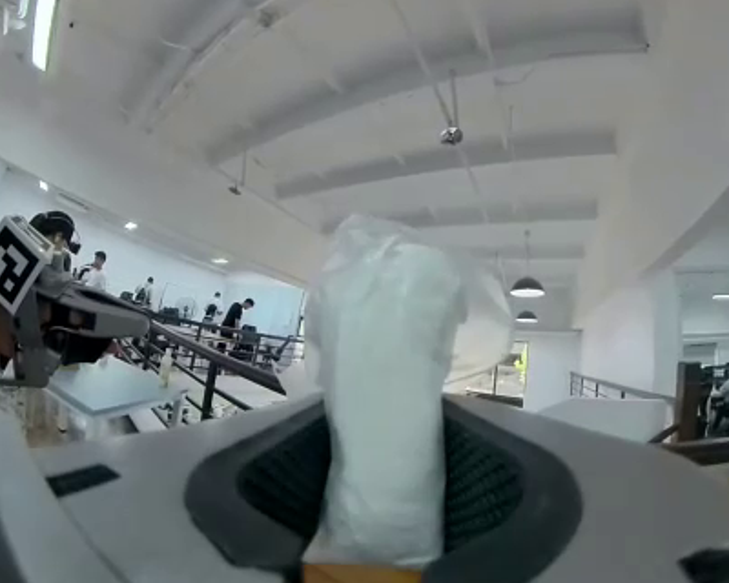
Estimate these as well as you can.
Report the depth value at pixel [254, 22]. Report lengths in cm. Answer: 149.9cm
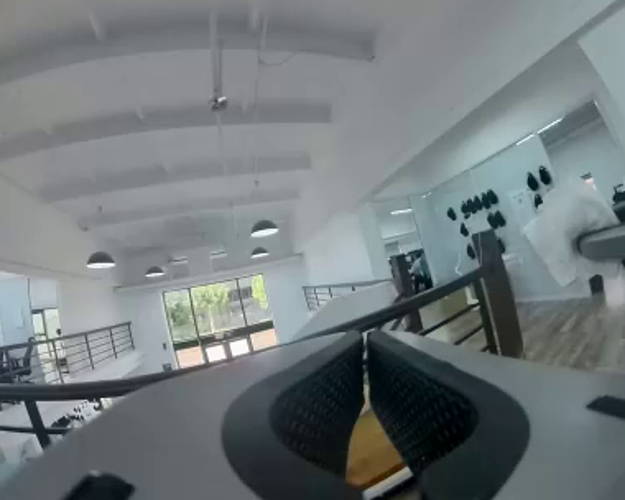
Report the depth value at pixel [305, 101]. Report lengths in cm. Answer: 324.8cm
